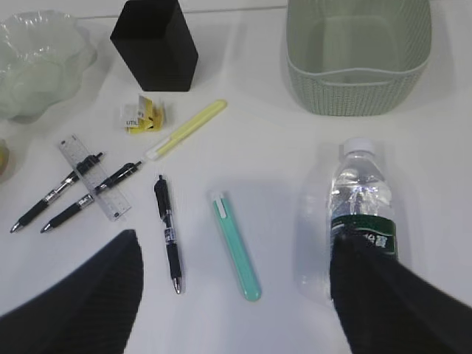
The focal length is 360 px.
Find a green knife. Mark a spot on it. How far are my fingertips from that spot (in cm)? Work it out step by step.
Where the fingertips would meet: pixel (234, 239), depth ≈ 12.1 cm
Green knife: pixel (236, 243), depth ≈ 39.2 cm
Forward = object depth - fingertip depth = 39.2 - 12.1 = 27.1 cm
Right of the fingertips ≈ 0.0 cm
Down from the fingertips ≈ 6.2 cm
Distance = sqrt(forward^2 + right^2 + down^2) = sqrt(27.1^2 + 0.0^2 + 6.2^2) = 27.8 cm
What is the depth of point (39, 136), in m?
0.534
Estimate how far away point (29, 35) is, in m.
0.608
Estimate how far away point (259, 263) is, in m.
0.387
